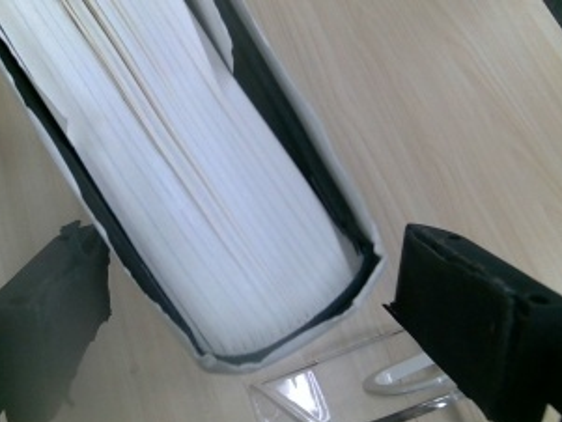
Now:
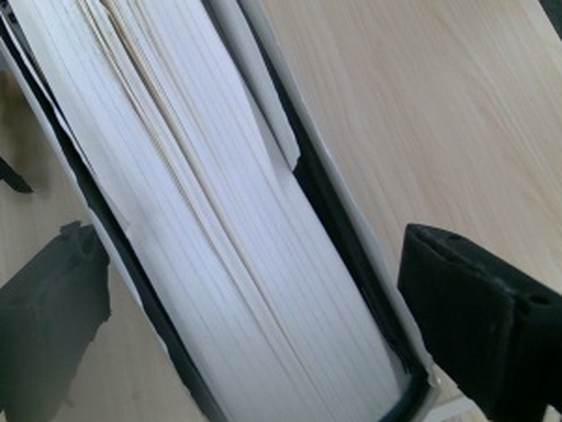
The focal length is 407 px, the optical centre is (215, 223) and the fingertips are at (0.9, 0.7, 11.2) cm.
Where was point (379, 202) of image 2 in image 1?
[368, 167]
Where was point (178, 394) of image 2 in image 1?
[177, 365]
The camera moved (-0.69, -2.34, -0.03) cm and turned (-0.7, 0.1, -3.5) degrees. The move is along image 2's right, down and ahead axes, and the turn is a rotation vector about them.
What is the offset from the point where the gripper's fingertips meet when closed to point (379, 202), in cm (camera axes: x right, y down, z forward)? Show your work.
Match in image 1: (368, 167)
Lens distortion: small
With the camera's turn undone = (368, 167) rotated by (0.7, -0.1, 3.5) degrees = (371, 171)
Parallax in y = 171 - 202 = -31 px
Pixels from centre = 171 - 223 = -52 px
Depth = (focal length * move down - pixels from centre * move ahead) / parallax = (407 * (-2.34) - (-52) * (-0.03)) / (-31) = (-952.38 - 1.56) / (-31) = -953.94 / (-31) = 30.8 cm
Right of the camera = (x - centre x) * depth / focal length = (379 - 215) * 30.8 / 407 = 12.4 cm
Down from the camera = (y - centre y) * depth / focal length = (202 - 223) * 30.8 / 407 = -1.6 cm
From the fingertips = (right, down, depth) - fingertips = (12.4, -1.6, 30.8) - (0.9, 0.7, 11.2) = (11.5, -2.3, 19.6) cm
Would closing now pinch that exact spot? no
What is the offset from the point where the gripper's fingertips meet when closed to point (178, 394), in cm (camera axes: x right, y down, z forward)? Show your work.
Match in image 1: (177, 365)
Lens distortion: small
With the camera's turn undone = (177, 365) rotated by (0.7, -0.1, 3.5) degrees = (168, 357)
Parallax in y = 357 - 394 = -37 px
Pixels from centre = 357 - 223 = 134 px
Depth = (focal length * move down - pixels from centre * move ahead) / parallax = (407 * (-2.34) - 134 * (-0.03)) / (-37) = (-952.38 - (-4.02)) / (-37) = -948.36 / (-37) = 25.6 cm
Right of the camera = (x - centre x) * depth / focal length = (178 - 215) * 25.6 / 407 = -2.3 cm
Down from the camera = (y - centre y) * depth / focal length = (394 - 223) * 25.6 / 407 = 10.8 cm
From the fingertips = (right, down, depth) - fingertips = (-2.3, 10.8, 25.6) - (0.9, 0.7, 11.2) = (-3.2, 10.1, 14.4) cm
Would closing now pinch that exact spot? no
